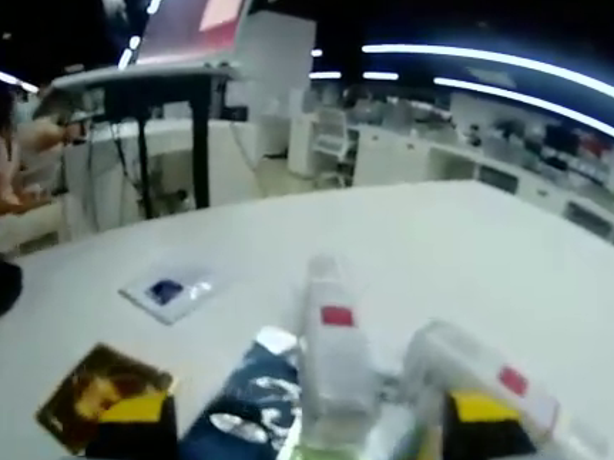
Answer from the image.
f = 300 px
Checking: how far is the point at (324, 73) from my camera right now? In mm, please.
It's 4438mm away.

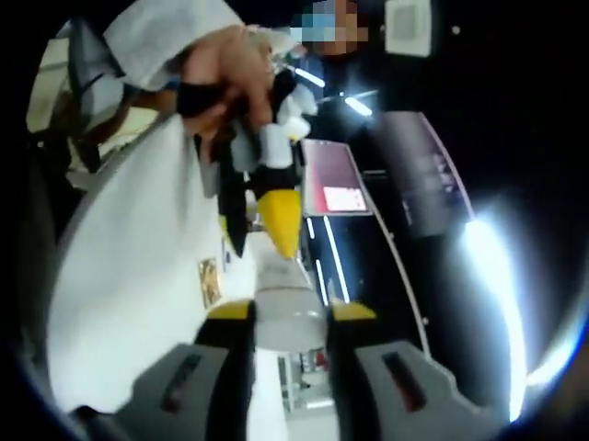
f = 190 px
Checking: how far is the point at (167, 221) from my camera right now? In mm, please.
It's 151mm away.

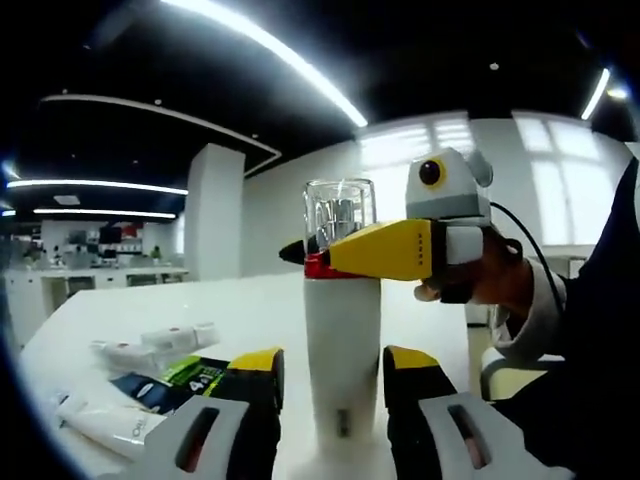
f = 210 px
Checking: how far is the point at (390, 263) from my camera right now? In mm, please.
It's 85mm away.

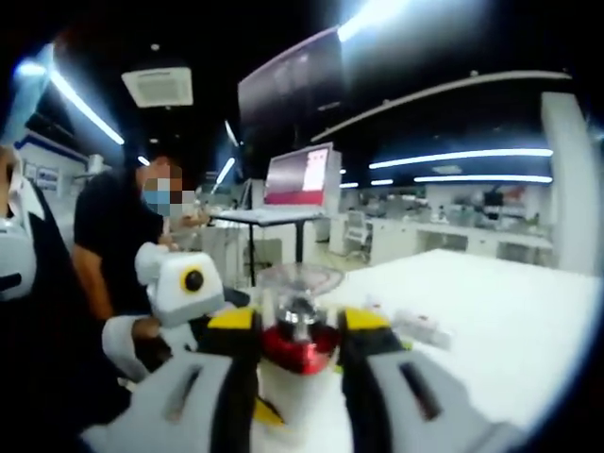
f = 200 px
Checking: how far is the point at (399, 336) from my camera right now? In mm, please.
It's 248mm away.

